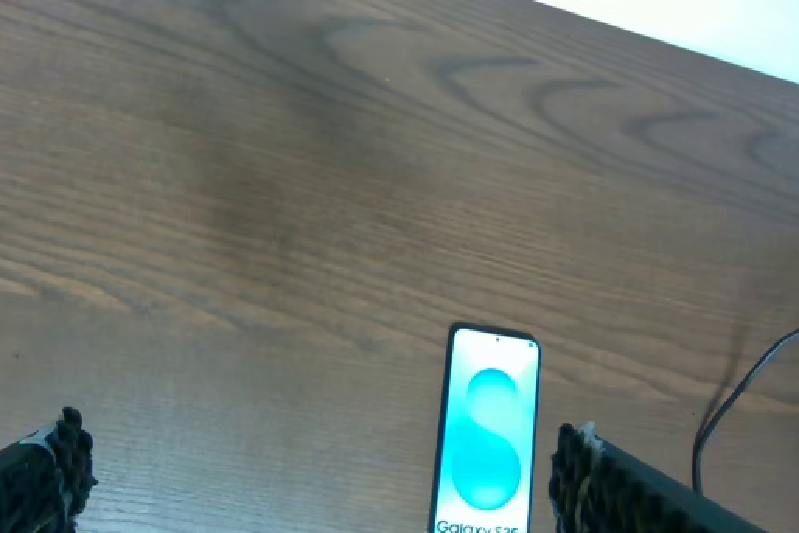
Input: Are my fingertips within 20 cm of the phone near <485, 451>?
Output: No
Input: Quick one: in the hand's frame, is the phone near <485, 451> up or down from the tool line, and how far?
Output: Down 20.8 cm
